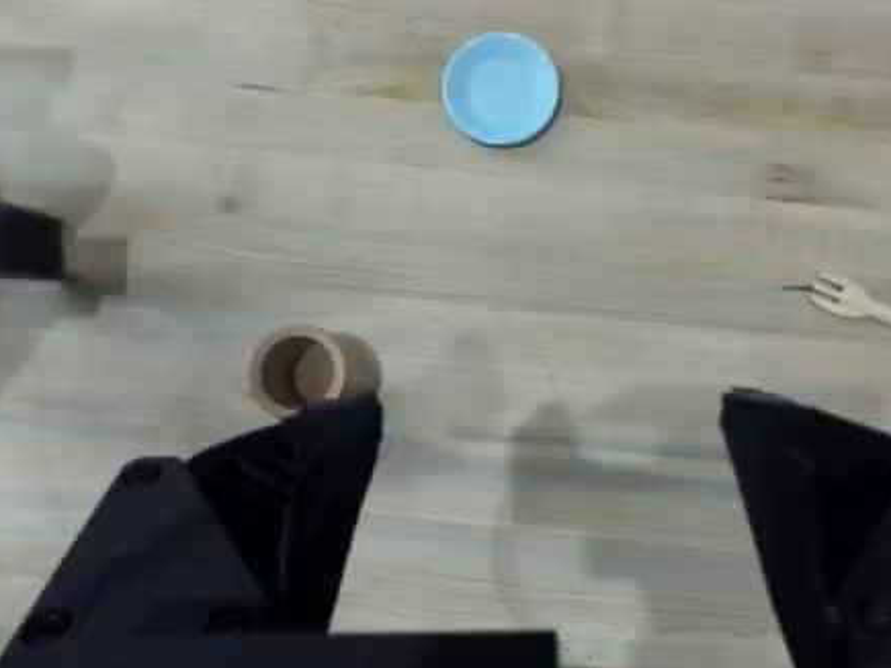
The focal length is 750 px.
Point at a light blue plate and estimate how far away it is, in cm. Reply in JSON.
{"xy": [502, 74], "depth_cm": 51.1}
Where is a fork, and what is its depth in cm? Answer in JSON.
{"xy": [838, 296], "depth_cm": 50.0}
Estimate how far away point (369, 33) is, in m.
0.520
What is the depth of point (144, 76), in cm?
51.9
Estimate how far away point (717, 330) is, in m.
0.502
